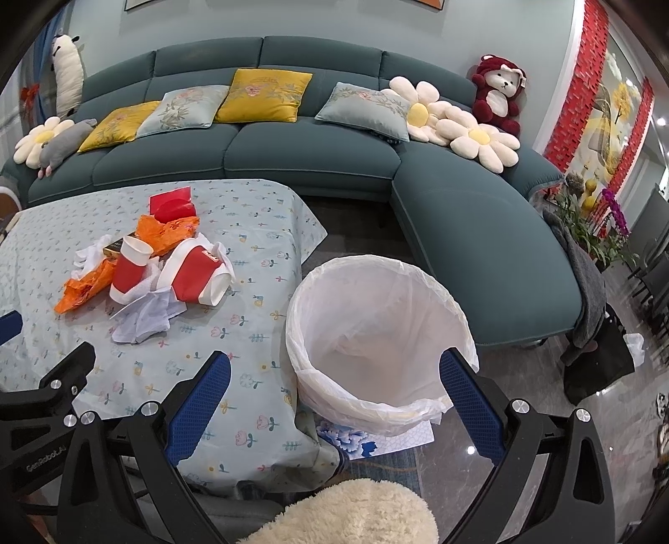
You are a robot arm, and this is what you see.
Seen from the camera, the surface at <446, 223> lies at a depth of 0.667 meters.
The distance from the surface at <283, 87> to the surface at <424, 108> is 0.793 meters.
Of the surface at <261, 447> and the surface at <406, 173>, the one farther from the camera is the surface at <406, 173>.
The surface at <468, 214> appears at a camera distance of 0.687 meters.
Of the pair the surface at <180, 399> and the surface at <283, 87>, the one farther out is the surface at <283, 87>.
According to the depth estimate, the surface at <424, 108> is 1.188 meters from the camera.
